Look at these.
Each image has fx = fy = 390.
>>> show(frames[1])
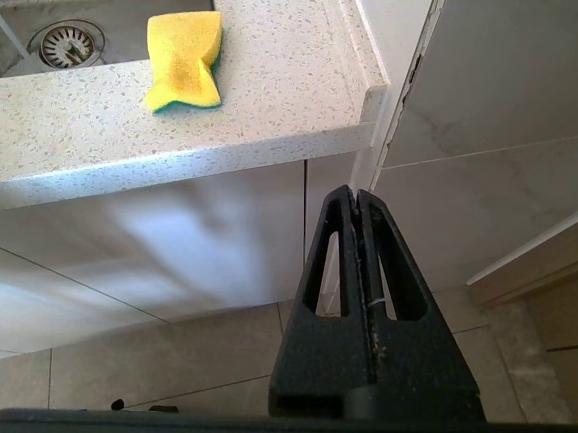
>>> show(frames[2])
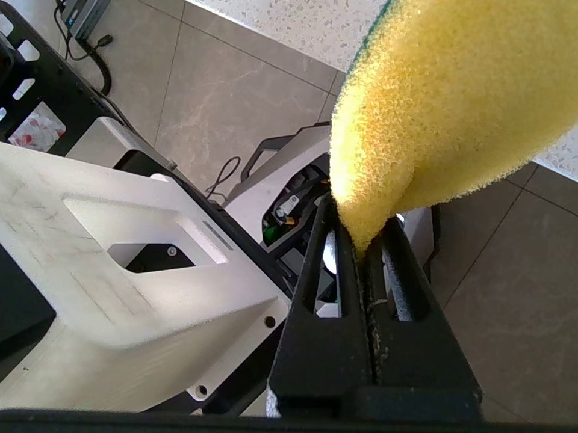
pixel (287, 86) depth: 134.7 cm
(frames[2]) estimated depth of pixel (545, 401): 109.1 cm
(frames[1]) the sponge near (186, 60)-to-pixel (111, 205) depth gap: 10.6 cm
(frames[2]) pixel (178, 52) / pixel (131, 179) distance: 140.9 cm
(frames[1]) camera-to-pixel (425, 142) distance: 32.9 cm
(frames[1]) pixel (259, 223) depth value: 56.2 cm
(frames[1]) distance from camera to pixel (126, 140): 31.7 cm
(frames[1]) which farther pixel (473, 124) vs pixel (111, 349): pixel (111, 349)
